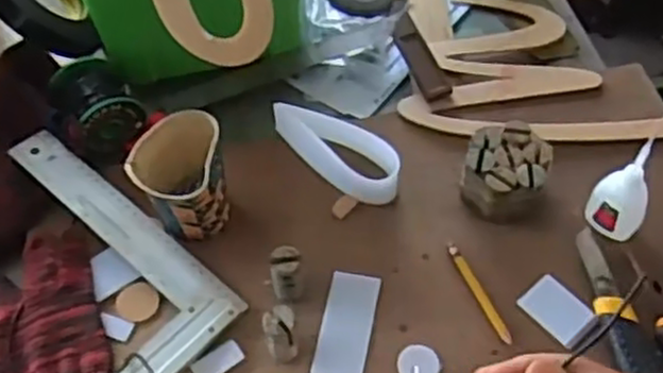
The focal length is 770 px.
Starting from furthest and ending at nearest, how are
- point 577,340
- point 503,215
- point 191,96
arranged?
point 191,96 > point 503,215 > point 577,340

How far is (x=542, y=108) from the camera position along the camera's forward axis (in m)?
0.721

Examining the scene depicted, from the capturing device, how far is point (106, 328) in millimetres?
614

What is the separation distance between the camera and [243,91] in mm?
769

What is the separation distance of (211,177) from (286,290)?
107mm

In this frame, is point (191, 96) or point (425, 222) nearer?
point (425, 222)

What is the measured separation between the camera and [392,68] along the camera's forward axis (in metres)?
0.772

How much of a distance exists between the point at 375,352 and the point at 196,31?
0.285 meters

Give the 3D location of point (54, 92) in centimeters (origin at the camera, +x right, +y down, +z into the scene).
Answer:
(-24.9, -8.4, 69.7)

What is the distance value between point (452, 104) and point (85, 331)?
15.02 inches

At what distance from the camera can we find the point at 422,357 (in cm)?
58.9

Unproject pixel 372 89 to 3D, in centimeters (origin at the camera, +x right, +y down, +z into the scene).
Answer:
(4.1, -9.7, 76.5)

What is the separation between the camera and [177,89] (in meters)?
0.765

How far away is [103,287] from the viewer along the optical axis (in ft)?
2.080

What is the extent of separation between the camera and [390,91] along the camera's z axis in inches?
30.24

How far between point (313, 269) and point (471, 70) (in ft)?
0.883

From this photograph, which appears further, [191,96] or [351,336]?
[191,96]

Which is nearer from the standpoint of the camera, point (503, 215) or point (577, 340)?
point (577, 340)

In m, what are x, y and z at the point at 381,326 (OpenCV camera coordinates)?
(0.040, 0.111, 0.611)

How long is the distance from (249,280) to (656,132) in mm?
387

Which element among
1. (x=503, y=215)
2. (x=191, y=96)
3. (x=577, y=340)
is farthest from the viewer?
(x=191, y=96)

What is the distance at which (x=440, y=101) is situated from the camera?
730mm

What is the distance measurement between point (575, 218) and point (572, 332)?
0.348ft
